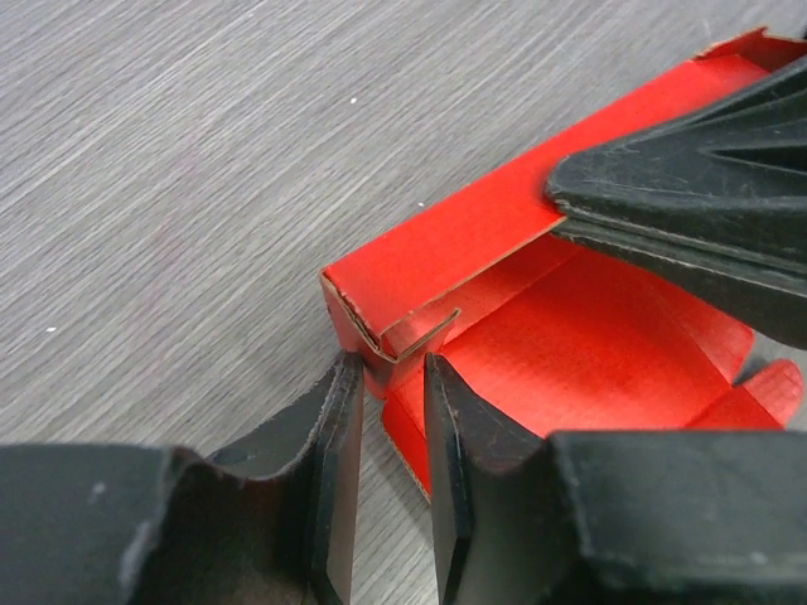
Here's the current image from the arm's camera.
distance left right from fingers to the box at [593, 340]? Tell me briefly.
For the box at [593, 340]: 7.8 cm right.
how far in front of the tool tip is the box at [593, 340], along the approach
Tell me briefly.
Looks like 3.2 cm.
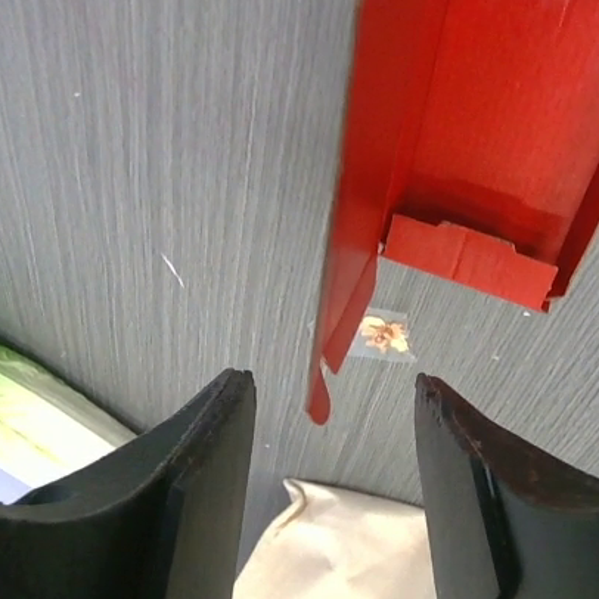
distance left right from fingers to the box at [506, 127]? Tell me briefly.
For the box at [506, 127]: 7.0 cm right.
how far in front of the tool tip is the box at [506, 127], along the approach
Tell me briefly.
Looks like 12.5 cm.
